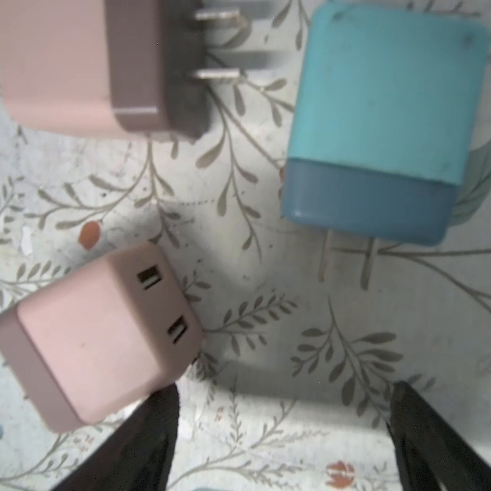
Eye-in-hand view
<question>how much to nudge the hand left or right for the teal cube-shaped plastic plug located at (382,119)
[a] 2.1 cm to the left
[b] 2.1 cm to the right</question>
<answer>b</answer>
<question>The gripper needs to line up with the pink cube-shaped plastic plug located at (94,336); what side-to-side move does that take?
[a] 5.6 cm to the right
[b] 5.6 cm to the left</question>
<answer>b</answer>
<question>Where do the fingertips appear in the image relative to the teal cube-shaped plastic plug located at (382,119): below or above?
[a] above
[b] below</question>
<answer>b</answer>
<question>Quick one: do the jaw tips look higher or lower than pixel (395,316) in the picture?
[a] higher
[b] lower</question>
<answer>b</answer>
